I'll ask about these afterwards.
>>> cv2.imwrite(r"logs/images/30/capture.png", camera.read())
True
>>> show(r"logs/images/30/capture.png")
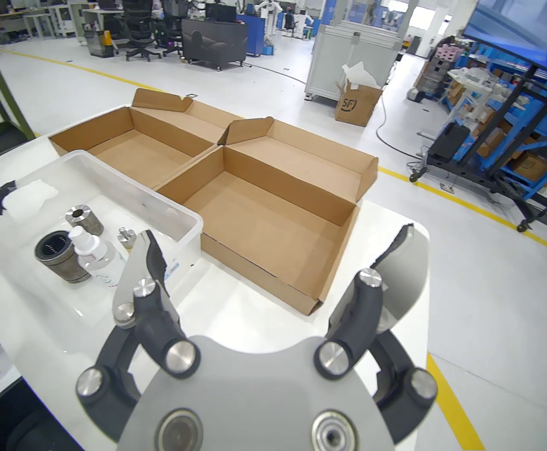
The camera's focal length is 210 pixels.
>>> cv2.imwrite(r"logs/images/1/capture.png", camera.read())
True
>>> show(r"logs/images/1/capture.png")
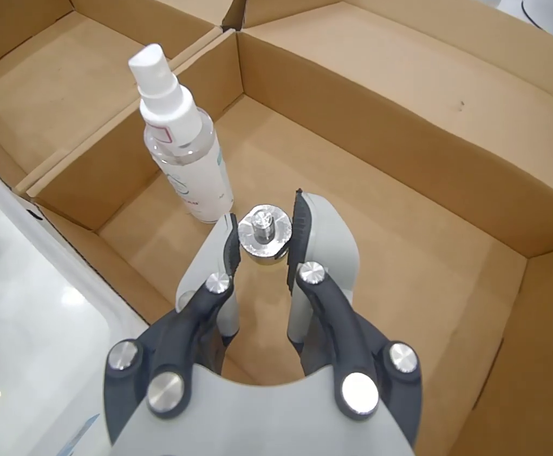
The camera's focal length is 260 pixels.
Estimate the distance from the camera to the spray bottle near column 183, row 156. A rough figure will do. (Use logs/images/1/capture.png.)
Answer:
Roughly 5 inches from the viewpoint.
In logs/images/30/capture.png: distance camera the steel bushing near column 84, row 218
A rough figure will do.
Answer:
The steel bushing near column 84, row 218 sits about 13 inches away.
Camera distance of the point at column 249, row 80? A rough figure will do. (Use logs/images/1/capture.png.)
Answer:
10 inches.
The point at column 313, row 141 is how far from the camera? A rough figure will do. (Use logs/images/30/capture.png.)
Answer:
23 inches.
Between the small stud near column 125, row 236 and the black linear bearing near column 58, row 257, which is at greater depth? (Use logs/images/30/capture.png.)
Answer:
The small stud is deeper.
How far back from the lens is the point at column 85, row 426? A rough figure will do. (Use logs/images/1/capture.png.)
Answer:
Around 7 inches.
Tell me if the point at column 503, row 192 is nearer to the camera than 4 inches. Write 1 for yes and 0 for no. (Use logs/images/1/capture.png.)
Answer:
0
